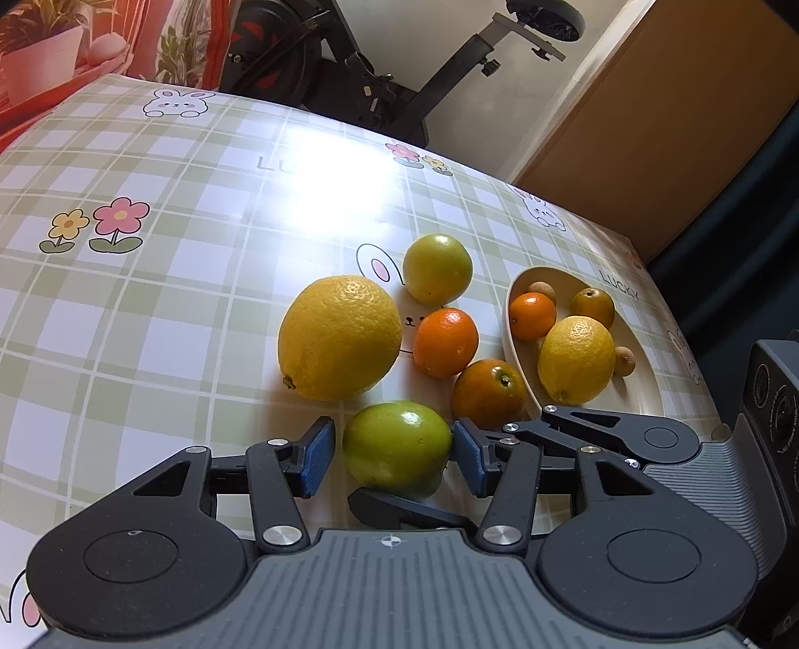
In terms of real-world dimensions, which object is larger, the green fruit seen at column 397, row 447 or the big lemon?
big lemon

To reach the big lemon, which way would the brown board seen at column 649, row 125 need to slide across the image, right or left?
left

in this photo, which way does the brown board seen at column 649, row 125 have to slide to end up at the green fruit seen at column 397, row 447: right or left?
left

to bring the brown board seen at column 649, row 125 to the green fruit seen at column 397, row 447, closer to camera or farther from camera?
closer

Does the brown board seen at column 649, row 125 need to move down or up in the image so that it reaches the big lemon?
down

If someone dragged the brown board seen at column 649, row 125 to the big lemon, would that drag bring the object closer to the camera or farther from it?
closer

